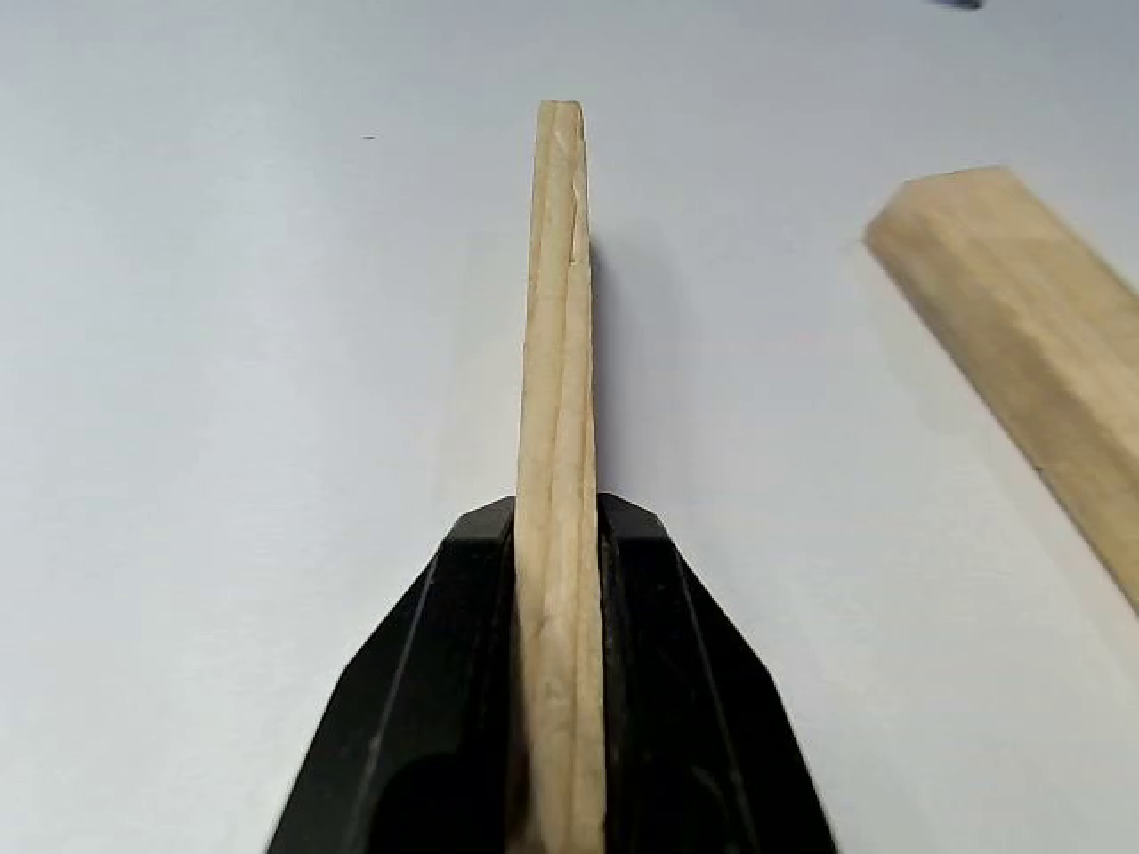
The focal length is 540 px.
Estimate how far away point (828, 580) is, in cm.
10.0
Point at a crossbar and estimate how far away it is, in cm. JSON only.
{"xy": [557, 354], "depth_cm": 9.5}
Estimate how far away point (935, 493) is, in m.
0.113
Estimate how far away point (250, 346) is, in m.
0.118
